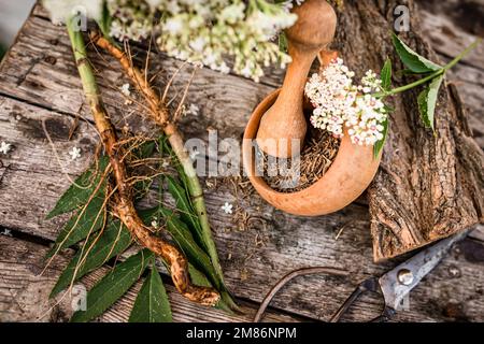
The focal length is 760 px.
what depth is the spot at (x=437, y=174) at 65.6 centimetres
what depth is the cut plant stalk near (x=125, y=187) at 64.9 centimetres
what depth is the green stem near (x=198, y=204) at 66.4 centimetres
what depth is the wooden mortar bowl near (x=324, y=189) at 60.9 centimetres
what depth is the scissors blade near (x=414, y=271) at 66.8 centimetres
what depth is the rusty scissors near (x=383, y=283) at 66.5 centimetres
